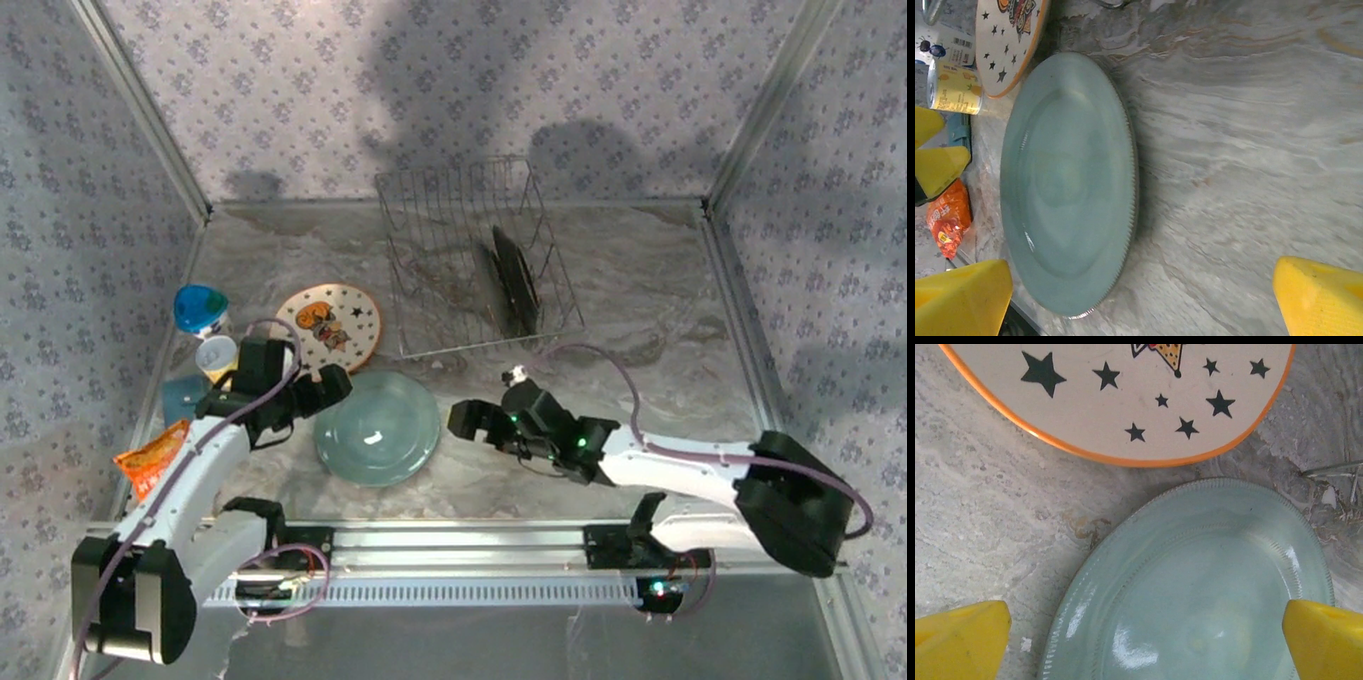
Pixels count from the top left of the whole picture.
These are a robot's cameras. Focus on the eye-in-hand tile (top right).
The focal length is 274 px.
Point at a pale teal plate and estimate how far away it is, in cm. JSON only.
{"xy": [1065, 182], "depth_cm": 25.5}
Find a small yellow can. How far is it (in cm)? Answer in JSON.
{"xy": [957, 87], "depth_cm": 40.9}
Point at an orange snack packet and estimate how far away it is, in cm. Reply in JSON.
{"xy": [947, 217], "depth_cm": 44.7}
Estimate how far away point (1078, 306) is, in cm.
20.6
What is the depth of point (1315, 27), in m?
0.120
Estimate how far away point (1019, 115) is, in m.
0.292
